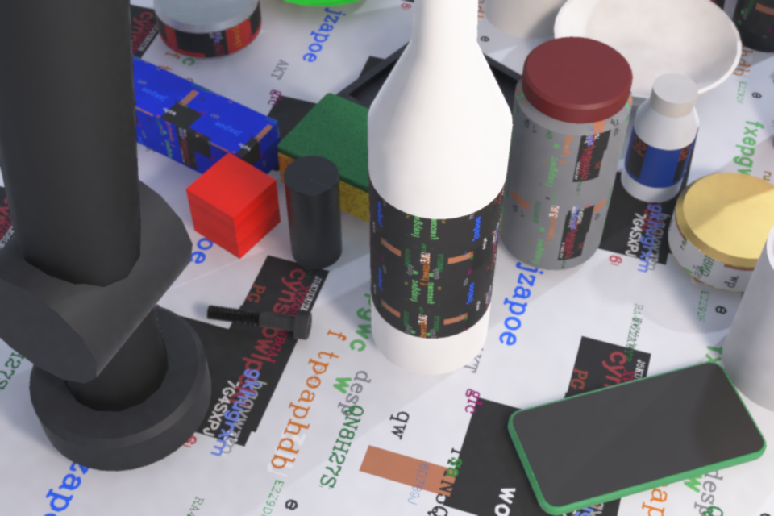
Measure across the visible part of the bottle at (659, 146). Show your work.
Real size ~ 9.6 cm
Edge pixels: (644, 200), (680, 74)
Size in pixels = sqrt((680 - 644)**2 + (200 - 74)**2) = 131 px
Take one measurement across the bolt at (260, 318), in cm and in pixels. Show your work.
Real size ~ 6.9 cm
Edge pixels: (207, 311), (310, 326)
Size in pixels = sqrt((310 - 207)**2 + (326 - 311)**2) = 104 px
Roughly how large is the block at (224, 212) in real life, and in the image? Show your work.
Real size ~ 6.4 cm
Edge pixels: (201, 234), (266, 174)
Size in pixels = sqrt((266 - 201)**2 + (234 - 174)**2) = 88 px
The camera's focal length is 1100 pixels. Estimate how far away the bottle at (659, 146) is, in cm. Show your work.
Distance = focal length * real size / size in pixels = 1100 * 9.6 / 131 = 80.6 cm
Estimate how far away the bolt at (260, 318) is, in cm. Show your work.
Distance = focal length * real size / size in pixels = 1100 * 6.9 / 104 = 73.0 cm
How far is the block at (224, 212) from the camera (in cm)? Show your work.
Distance = focal length * real size / size in pixels = 1100 * 6.4 / 88 = 80.0 cm
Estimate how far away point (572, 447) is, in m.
0.657
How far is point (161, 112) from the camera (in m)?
0.794
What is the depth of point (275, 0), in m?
0.940
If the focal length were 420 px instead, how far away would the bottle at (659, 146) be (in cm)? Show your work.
Distance = focal length * real size / size in pixels = 420 * 9.6 / 131 = 30.8 cm
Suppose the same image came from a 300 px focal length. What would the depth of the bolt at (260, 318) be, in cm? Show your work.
Distance = focal length * real size / size in pixels = 300 * 6.9 / 104 = 19.9 cm
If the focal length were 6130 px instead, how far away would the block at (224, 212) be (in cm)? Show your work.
Distance = focal length * real size / size in pixels = 6130 * 6.4 / 88 = 445.8 cm
